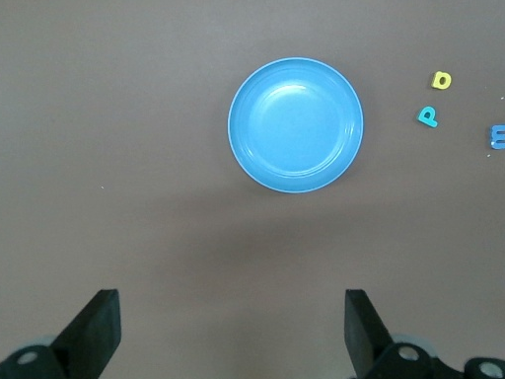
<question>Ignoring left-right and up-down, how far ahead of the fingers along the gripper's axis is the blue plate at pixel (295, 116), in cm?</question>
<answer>41.5</answer>
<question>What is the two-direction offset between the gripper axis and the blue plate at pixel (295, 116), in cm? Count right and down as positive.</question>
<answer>[+6.6, -8.0]</answer>
